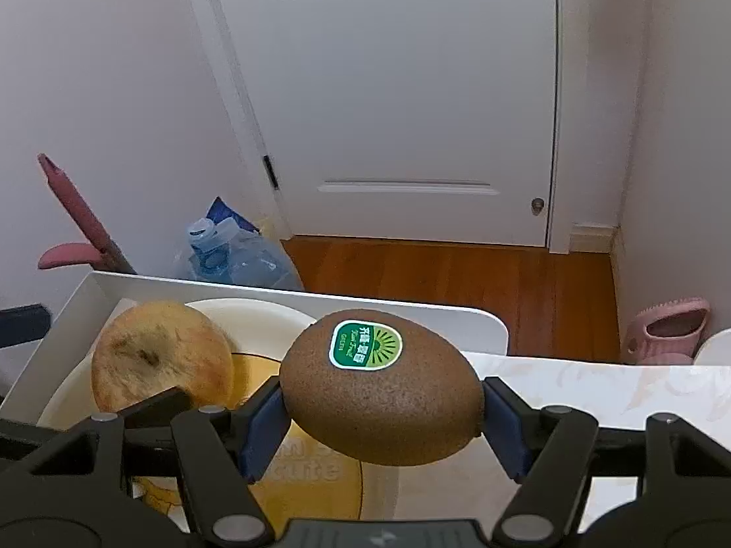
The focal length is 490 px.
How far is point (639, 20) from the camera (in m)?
0.808
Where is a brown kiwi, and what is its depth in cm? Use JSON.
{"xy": [391, 395], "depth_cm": 11.8}
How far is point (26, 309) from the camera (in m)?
0.201
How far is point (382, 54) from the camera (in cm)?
102.4
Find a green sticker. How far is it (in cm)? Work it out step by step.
Pixel: (358, 344)
Opposite edges: (330, 344), (402, 346)
Span in pixels = √((402 − 330)² + (346 − 344)²) = 72 px
Physical span ≈ 1.9 cm
Depth = focal length × physical span ÷ span in pixels = 490 × 1.9 ÷ 72 = 12.9 cm
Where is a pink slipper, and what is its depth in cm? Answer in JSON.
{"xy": [672, 326], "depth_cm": 57.1}
